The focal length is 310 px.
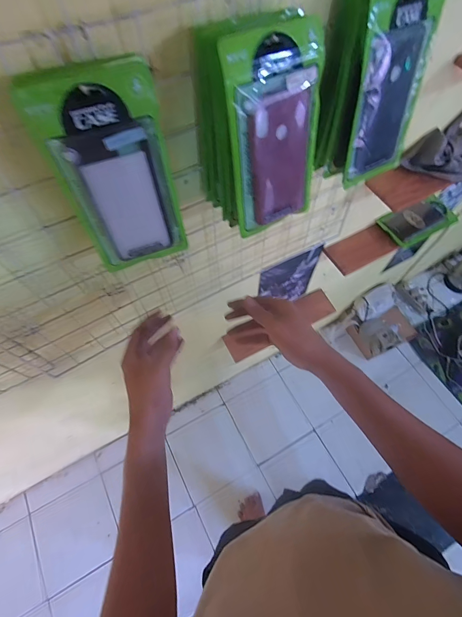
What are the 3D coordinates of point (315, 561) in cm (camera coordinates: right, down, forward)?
(8.8, 26.3, 32.6)

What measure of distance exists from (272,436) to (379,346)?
0.636 meters

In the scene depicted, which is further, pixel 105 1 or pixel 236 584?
pixel 236 584

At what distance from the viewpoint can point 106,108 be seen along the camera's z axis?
27.3 centimetres

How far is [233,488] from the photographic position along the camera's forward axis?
1.285 metres

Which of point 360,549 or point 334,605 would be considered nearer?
point 334,605

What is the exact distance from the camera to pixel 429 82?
21.56 inches

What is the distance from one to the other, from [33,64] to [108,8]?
8.0 cm

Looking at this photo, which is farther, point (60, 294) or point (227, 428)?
point (227, 428)

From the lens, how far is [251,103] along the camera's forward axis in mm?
306

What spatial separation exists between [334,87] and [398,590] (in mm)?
535

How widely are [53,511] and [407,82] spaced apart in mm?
1653

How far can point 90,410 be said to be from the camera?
1222mm

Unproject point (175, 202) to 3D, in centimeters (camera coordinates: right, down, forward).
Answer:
(-6.6, -12.7, 37.5)

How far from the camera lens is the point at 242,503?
4.125ft

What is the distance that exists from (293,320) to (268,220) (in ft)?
0.453

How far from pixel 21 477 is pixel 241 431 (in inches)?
34.53

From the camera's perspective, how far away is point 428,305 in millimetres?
1605

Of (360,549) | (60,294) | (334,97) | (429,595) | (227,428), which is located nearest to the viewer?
(429,595)

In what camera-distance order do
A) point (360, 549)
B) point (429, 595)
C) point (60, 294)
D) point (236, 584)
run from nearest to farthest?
point (429, 595)
point (360, 549)
point (236, 584)
point (60, 294)

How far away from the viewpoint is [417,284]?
5.203 ft

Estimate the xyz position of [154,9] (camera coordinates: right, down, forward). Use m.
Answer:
(-0.070, -0.270, 0.282)

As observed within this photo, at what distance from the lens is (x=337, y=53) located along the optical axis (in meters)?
0.371
